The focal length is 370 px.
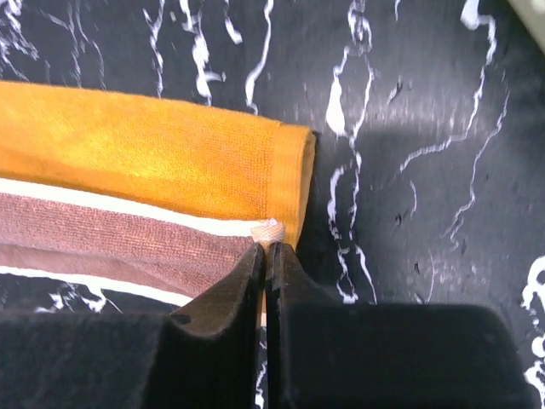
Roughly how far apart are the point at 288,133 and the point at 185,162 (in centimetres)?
5.4

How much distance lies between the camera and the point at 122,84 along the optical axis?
0.666 ft

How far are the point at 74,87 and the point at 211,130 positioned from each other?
0.092m

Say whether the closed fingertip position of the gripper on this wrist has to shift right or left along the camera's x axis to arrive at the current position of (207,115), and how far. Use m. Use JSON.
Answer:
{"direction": "left", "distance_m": 0.030}

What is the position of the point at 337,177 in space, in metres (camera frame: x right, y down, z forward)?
(0.032, -0.013, 0.181)

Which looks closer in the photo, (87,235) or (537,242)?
(537,242)

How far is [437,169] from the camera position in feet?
0.555

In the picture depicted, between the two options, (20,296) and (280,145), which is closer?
(280,145)

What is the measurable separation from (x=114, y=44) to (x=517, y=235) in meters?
0.224

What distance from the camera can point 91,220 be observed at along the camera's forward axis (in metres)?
0.199

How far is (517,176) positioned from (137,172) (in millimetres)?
185

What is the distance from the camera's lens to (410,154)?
0.171 meters

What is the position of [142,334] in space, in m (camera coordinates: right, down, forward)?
(-0.014, 0.014, 0.039)

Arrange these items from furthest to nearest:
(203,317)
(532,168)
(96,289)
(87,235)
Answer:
(96,289) > (87,235) > (532,168) > (203,317)

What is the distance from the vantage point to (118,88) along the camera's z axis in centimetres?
20.4

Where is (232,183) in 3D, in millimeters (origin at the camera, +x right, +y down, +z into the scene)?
(-19, -10, 182)

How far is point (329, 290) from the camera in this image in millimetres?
191

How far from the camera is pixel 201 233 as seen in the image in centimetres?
18.2

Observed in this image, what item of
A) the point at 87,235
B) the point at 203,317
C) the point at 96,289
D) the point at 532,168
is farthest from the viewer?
the point at 96,289

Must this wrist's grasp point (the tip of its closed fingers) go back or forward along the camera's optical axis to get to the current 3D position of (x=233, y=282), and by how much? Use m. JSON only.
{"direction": "back", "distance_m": 0.050}

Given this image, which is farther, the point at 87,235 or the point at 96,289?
the point at 96,289

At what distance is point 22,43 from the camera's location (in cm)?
21.4

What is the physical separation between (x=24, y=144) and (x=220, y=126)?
12.1 cm

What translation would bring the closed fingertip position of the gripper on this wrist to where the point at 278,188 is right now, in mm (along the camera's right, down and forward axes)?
(5, -26, 24)

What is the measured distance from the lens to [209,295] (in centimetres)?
9.1

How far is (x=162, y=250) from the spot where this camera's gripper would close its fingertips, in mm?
68

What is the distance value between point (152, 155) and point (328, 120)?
0.091m
